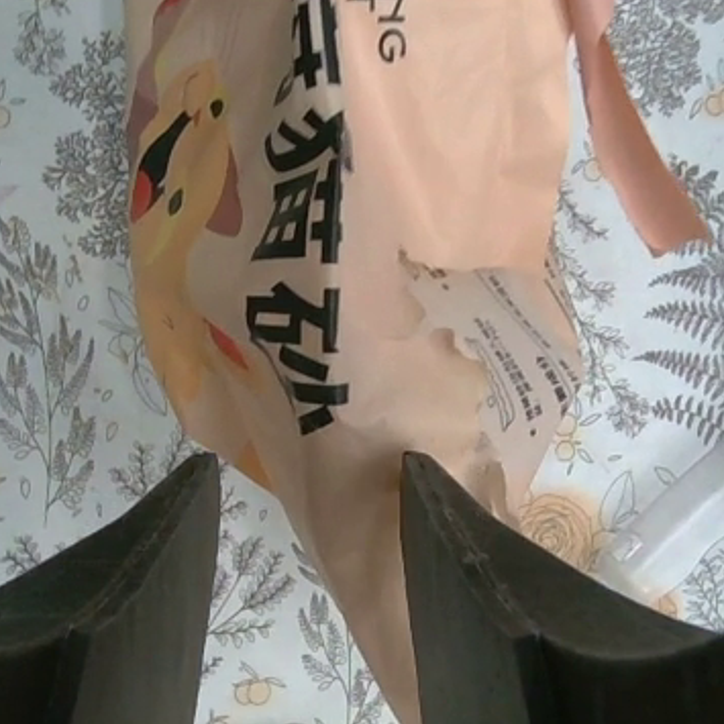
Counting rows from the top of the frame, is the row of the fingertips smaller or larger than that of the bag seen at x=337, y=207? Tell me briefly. The row number is larger for the fingertips.
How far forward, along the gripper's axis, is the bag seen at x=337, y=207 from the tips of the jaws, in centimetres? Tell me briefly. To be level with the bag seen at x=337, y=207, the gripper must still advance 2.9 cm.
